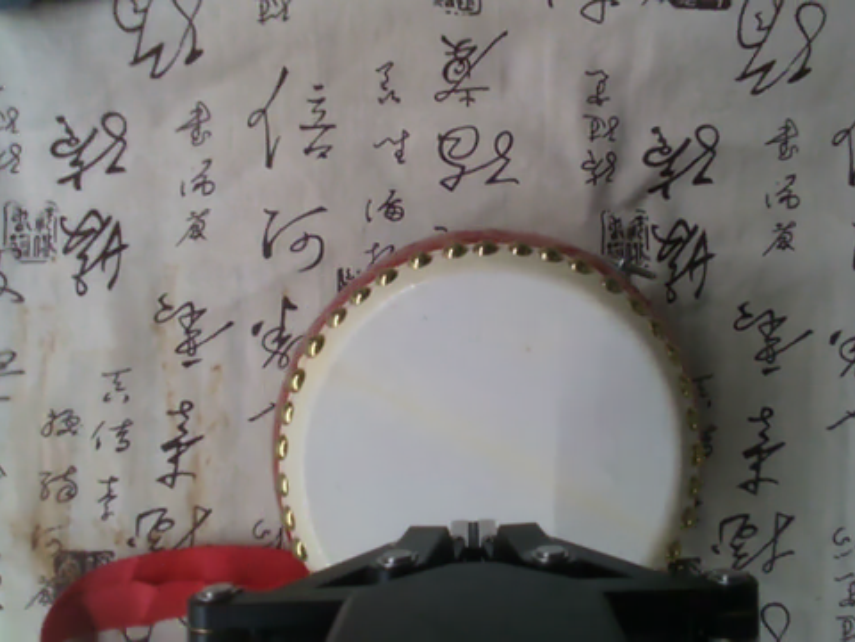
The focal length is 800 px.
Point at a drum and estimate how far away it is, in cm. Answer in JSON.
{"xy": [485, 402], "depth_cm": 30.0}
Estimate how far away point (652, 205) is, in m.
0.416
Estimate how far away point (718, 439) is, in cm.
41.9
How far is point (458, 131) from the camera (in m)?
0.412
